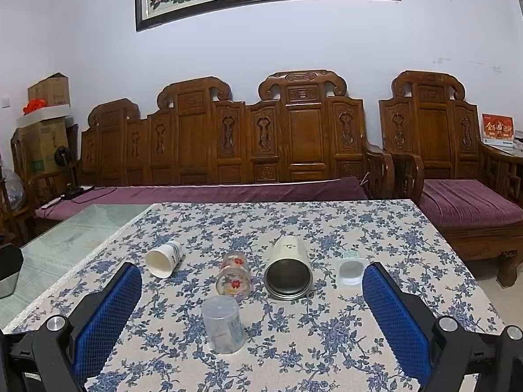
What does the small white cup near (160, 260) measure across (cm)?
About 6.4 centimetres.
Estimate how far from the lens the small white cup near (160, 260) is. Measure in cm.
About 58.1 centimetres.
